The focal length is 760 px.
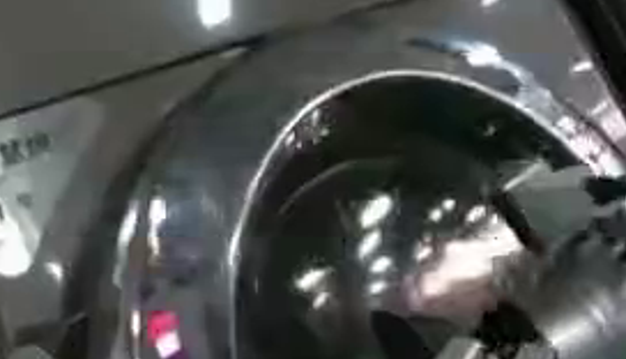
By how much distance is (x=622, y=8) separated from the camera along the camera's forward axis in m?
0.854

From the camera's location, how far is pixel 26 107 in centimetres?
58.6

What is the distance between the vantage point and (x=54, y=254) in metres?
0.560

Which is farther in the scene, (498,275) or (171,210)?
(498,275)

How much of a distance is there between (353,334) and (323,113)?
0.182 m

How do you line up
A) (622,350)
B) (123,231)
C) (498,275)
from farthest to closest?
(498,275)
(123,231)
(622,350)

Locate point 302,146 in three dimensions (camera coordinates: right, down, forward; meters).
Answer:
(-0.011, -0.028, 0.629)

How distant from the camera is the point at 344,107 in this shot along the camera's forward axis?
0.640 m

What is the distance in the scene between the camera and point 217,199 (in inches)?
22.45

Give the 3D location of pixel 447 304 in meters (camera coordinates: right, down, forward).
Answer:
(0.110, 0.105, 0.668)

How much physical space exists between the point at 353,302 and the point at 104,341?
21.7 cm

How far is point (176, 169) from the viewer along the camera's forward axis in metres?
0.576

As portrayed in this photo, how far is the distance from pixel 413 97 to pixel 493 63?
103 millimetres

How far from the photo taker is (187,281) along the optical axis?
0.540 m

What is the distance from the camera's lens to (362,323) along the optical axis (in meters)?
0.641

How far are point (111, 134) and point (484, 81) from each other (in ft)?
1.068

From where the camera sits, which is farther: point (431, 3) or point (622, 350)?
point (431, 3)

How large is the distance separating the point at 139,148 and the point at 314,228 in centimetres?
16.3

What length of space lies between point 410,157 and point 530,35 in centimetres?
19.6

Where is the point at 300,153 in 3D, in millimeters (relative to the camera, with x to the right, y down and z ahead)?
(-13, -22, 631)

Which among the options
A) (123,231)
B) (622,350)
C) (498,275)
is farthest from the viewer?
(498,275)

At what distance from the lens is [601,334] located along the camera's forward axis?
376 millimetres
